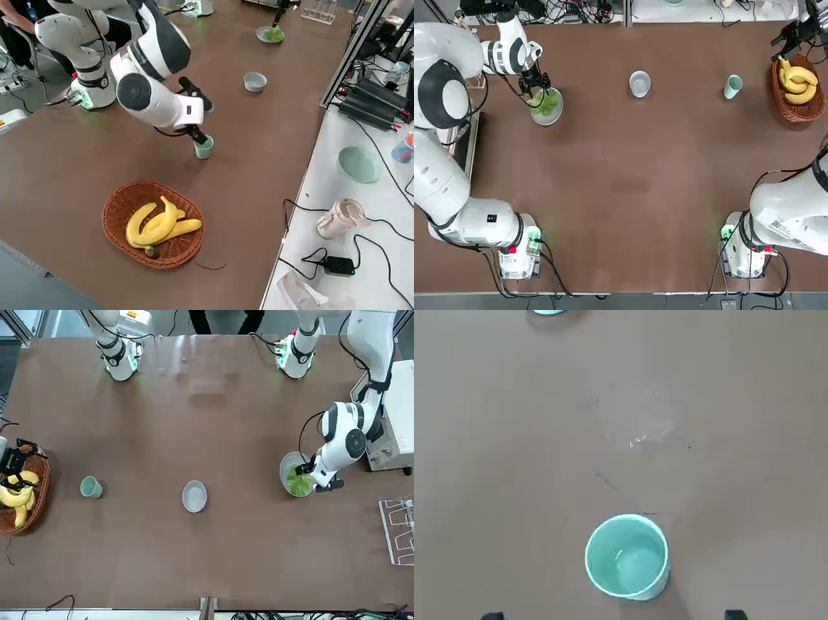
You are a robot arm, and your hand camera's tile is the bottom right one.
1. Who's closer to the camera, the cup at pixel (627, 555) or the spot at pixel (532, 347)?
cup at pixel (627, 555)
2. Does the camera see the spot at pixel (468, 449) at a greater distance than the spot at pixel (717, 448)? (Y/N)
Y
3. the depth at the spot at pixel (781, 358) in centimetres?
50.2
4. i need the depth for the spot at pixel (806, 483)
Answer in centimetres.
40.9
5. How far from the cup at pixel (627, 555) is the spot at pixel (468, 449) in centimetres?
29.7
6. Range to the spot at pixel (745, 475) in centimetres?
43.1
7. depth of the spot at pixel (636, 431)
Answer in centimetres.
49.9
